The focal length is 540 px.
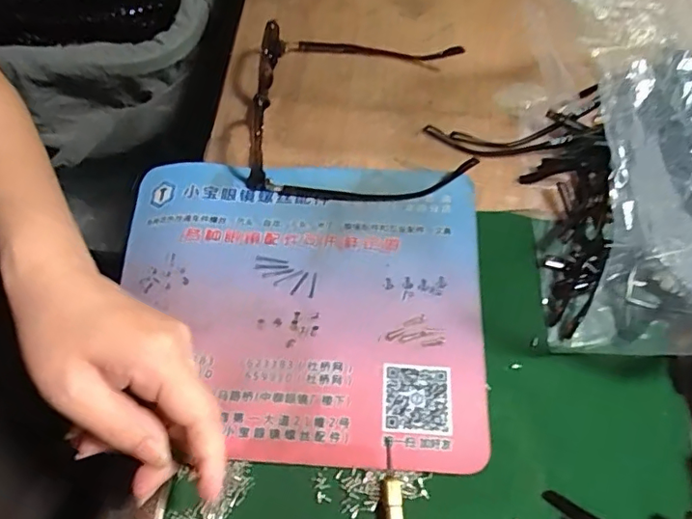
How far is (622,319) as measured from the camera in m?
0.336

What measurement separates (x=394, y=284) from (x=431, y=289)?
2.4 centimetres

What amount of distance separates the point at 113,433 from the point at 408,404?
15.5 centimetres

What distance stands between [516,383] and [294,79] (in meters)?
0.279

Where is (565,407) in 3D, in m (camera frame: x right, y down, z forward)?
(0.127, 0.086, 0.312)

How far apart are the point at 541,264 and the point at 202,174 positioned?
0.791 ft

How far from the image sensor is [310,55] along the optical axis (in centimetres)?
43.3

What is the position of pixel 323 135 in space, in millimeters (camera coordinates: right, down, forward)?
(-16, -92, 399)

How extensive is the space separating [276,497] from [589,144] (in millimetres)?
307

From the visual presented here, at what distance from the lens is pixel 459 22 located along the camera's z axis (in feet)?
1.505

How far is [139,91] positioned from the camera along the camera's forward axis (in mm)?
637

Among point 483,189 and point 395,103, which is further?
point 395,103

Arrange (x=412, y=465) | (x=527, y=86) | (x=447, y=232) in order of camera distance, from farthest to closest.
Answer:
(x=527, y=86) > (x=447, y=232) > (x=412, y=465)

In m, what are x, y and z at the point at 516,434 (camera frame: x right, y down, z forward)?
(0.097, 0.100, 0.306)

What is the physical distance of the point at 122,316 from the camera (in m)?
0.242

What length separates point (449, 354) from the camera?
32.6 cm

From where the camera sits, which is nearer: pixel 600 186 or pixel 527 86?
pixel 600 186

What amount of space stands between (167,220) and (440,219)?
0.186 metres

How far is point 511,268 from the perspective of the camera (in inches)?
13.99

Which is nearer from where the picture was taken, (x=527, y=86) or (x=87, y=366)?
(x=87, y=366)

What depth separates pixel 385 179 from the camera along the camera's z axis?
1.233 feet

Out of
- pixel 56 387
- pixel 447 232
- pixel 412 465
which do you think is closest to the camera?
pixel 56 387

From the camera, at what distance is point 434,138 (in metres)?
0.403
